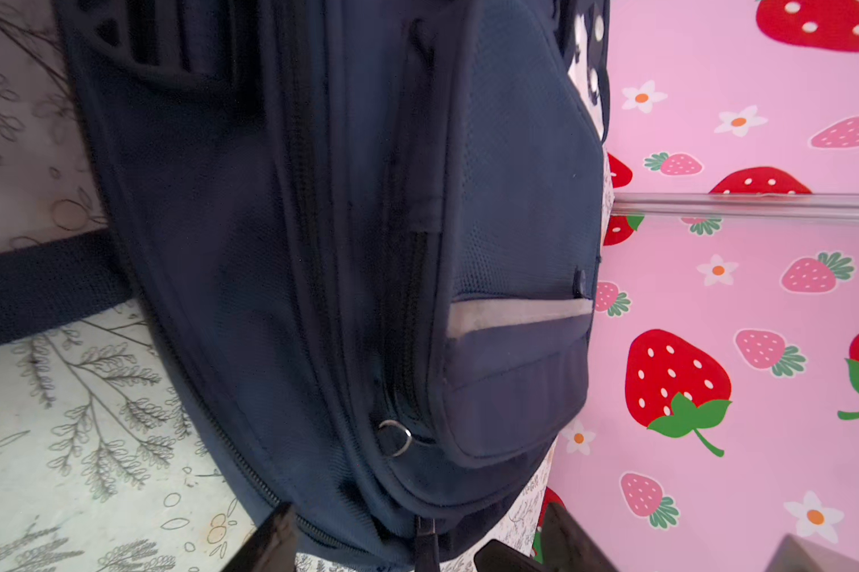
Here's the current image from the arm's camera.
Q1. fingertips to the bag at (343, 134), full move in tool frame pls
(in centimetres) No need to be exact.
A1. 2 cm to the left; 8 cm up; 7 cm forward.

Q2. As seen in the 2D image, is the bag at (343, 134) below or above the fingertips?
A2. Above.

